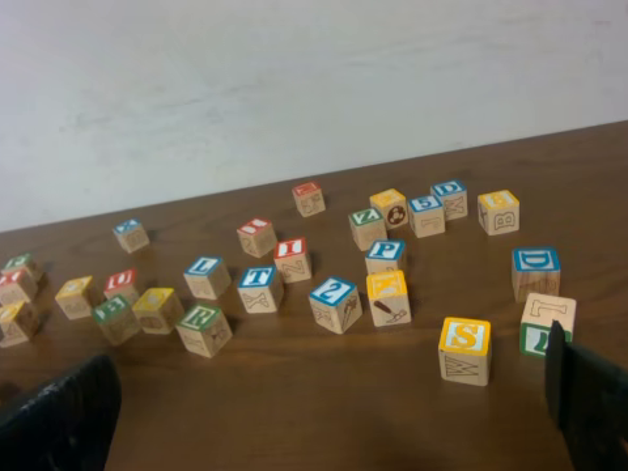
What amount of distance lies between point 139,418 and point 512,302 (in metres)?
0.30

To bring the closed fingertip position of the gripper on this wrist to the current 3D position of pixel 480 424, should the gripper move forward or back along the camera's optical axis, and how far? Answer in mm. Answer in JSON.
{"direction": "forward", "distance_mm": 157}

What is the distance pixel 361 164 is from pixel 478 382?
400 millimetres

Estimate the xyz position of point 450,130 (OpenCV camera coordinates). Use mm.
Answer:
(190, -146, 581)

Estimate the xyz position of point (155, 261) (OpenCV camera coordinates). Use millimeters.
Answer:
(-193, 31, 522)

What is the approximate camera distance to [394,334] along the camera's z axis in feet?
1.08

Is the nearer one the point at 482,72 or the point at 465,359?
the point at 465,359

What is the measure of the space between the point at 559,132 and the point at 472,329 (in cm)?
42.5

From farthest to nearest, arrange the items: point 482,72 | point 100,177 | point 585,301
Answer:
point 100,177
point 482,72
point 585,301

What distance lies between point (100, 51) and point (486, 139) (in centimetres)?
53.6

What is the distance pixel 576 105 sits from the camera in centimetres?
55.0

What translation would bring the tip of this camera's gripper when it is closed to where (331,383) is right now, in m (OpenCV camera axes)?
(0.010, 0.072, 0.210)

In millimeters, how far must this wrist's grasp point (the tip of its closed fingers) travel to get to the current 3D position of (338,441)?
196

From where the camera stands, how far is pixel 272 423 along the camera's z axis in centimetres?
28.8

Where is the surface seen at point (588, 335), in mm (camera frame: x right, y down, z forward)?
(190, 70, 287)

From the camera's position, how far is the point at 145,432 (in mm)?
306

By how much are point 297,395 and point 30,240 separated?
0.57 meters

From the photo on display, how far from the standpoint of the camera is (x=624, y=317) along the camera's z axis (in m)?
0.29

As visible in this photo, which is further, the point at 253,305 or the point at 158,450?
the point at 253,305

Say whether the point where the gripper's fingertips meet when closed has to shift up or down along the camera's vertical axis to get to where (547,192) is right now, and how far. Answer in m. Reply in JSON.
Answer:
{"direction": "up", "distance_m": 0.081}

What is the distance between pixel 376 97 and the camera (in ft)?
1.86

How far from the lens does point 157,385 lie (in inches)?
13.49

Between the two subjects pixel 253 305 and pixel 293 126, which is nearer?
pixel 253 305

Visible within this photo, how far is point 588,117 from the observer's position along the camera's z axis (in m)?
0.56

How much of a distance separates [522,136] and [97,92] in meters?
0.59

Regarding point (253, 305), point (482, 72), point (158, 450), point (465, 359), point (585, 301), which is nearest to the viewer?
point (465, 359)

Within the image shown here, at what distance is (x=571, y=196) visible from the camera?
0.43 m
